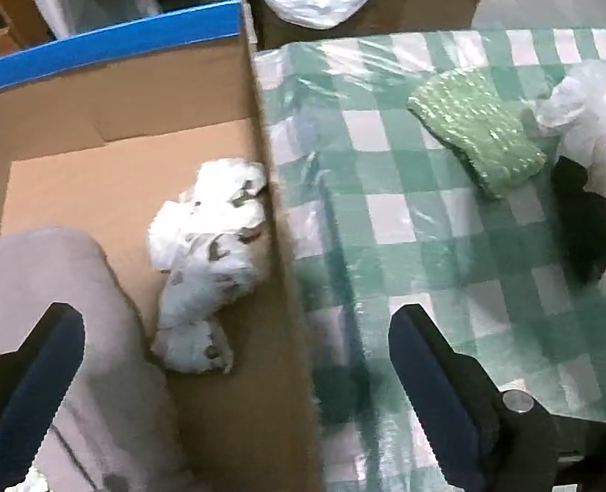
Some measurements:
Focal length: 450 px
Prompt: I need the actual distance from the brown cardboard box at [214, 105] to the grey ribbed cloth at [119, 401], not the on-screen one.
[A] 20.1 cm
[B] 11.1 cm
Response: A

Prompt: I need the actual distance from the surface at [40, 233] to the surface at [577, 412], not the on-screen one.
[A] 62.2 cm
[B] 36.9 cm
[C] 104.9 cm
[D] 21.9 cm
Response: B

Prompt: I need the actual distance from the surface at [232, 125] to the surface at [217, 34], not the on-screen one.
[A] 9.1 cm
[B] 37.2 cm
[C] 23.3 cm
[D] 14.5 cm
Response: A

